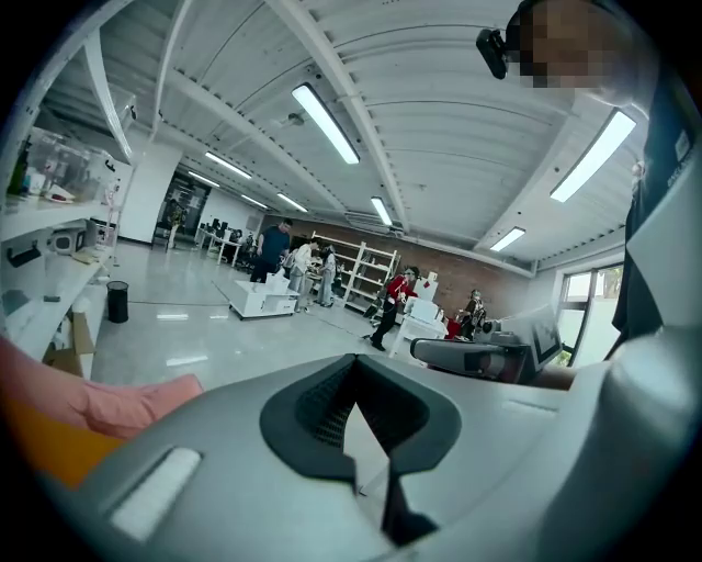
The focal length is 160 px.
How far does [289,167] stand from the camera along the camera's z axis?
2949 millimetres

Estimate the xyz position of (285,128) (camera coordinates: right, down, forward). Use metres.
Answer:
(-1.072, -2.289, 1.995)

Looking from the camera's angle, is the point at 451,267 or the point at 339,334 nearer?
the point at 339,334

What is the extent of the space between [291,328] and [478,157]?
345.3cm

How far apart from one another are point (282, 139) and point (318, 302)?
3603mm

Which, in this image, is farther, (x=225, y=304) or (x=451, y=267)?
(x=451, y=267)

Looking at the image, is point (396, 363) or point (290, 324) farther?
point (290, 324)

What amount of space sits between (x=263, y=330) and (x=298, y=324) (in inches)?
26.12

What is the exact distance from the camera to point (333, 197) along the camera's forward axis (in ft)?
13.948

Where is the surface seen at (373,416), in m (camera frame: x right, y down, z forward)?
(0.012, 0.084, 0.080)

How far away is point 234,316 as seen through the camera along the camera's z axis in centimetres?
197.3

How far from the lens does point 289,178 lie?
3.677m

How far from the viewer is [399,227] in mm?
4508

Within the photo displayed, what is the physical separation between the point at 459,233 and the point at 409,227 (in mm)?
1368

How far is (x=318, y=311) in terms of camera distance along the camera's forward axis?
355.9 centimetres

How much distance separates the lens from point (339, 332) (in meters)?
2.831

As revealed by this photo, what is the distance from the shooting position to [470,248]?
3902mm

